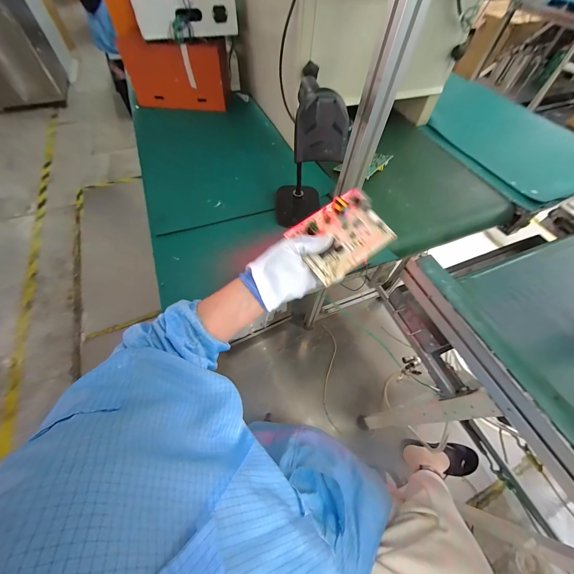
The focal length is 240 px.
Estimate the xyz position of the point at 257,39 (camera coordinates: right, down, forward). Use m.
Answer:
(-0.091, -0.765, 0.756)

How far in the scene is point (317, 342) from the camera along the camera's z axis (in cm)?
117.0

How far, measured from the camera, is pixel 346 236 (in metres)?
0.372

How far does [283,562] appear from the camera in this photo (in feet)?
0.607

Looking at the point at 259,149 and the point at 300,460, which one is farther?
the point at 259,149

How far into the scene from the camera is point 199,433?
0.237 m

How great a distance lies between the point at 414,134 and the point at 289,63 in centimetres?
46.7

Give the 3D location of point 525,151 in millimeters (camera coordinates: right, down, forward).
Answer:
(667, -378, 684)

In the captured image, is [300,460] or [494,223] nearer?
[300,460]

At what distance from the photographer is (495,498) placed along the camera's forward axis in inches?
34.64

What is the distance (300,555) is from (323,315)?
3.107 feet

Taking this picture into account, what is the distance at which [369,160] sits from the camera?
48.2cm

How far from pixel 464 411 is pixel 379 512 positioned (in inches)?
9.96

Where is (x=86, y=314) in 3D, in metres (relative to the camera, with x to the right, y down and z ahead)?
(-1.024, 0.143, 1.248)

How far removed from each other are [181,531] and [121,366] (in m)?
0.176

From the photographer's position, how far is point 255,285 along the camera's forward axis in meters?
0.323

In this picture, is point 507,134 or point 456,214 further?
point 507,134

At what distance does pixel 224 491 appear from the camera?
191 mm

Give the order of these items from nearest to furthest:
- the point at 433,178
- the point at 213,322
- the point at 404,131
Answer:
the point at 213,322
the point at 433,178
the point at 404,131

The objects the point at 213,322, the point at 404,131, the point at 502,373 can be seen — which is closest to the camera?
the point at 213,322

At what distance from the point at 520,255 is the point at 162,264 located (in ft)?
2.401

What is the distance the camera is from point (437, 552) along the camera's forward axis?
407 mm

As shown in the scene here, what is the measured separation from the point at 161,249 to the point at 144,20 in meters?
0.657
